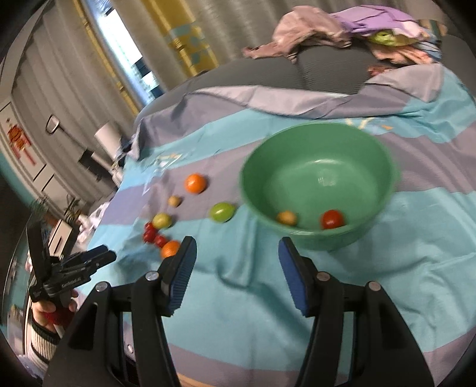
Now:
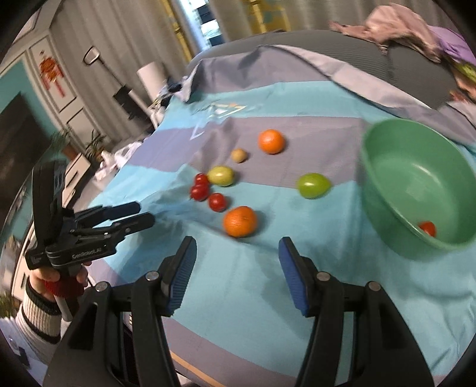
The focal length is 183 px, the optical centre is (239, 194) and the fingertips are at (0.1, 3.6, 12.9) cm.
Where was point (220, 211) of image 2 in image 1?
[162, 247]
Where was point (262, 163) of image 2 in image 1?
[192, 203]
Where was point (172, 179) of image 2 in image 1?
[130, 231]
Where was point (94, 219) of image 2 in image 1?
[74, 262]
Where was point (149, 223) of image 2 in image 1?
[111, 258]
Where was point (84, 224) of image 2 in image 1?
[68, 266]
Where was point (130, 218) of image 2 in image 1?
[98, 256]
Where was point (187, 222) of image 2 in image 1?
[143, 260]
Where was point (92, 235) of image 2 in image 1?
[73, 270]
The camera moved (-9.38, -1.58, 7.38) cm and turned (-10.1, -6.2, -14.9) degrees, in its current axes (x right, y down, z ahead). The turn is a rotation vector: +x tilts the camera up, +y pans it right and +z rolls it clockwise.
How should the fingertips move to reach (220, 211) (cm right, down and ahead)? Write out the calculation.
Same point in image 1: (162, 247)
Lens distortion: too large to triangulate
Estimated depth: about 27.1 cm
Right of the camera = (x - centre x) * depth / focal length = (220 - 239) * 27.1 / 183 = -2.8 cm
Down from the camera = (y - centre y) * depth / focal length = (211 - 194) * 27.1 / 183 = 2.5 cm
Offset = (right, down, depth) - fingertips = (-2.8, 2.5, 27.1) - (0.1, 3.6, 12.9) = (-2.9, -1.1, 14.2) cm
If I closed now, would that point be between the fingertips? no
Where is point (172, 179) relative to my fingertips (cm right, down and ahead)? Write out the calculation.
Same point in image 1: (130, 231)
Lens distortion: too large to triangulate
Estimated depth: about 31.2 cm
Right of the camera: about -11.9 cm
Down from the camera: about -2.7 cm
Offset = (right, down, depth) - fingertips = (-11.9, -2.7, 31.2) - (0.1, 3.6, 12.9) = (-12.0, -6.3, 18.3) cm
If I closed now, would that point be between the fingertips? no
